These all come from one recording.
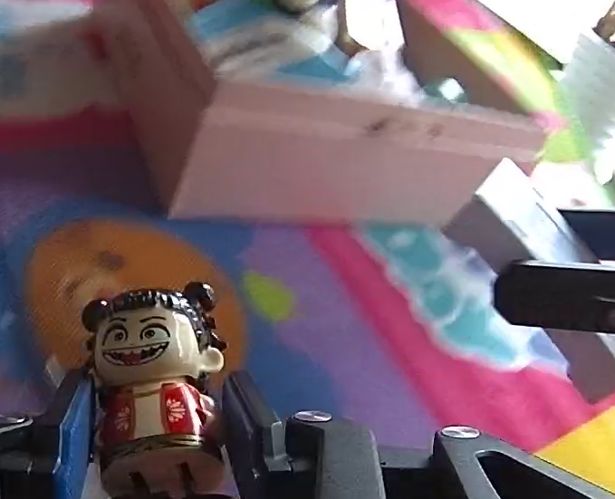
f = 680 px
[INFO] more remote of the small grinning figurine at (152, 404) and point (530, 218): point (530, 218)
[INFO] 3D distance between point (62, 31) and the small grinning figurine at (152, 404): 30 cm
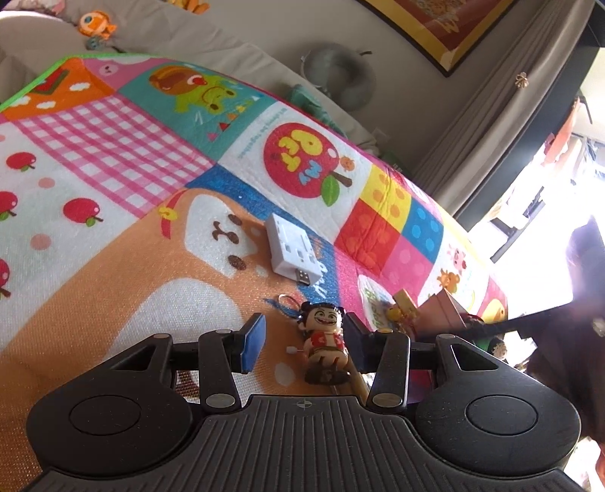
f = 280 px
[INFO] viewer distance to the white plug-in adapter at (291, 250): 26 cm
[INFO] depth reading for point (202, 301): 17 cm
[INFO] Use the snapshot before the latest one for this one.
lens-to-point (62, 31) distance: 36 cm
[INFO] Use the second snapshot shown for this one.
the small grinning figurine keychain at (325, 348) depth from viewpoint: 18 cm
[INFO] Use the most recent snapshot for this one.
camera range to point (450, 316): 33 cm
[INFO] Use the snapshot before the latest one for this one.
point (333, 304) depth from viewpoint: 27 cm
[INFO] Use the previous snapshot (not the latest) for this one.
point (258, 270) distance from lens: 27 cm
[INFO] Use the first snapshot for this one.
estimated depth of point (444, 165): 32 cm
